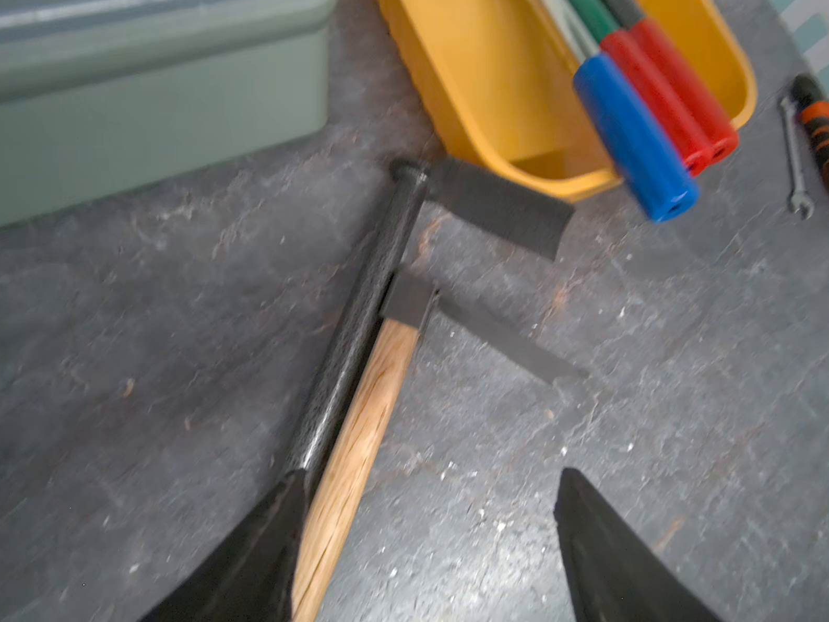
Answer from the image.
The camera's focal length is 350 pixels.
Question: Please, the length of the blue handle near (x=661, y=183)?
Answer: 11.4 cm

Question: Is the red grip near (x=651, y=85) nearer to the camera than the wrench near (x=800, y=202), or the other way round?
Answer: The red grip

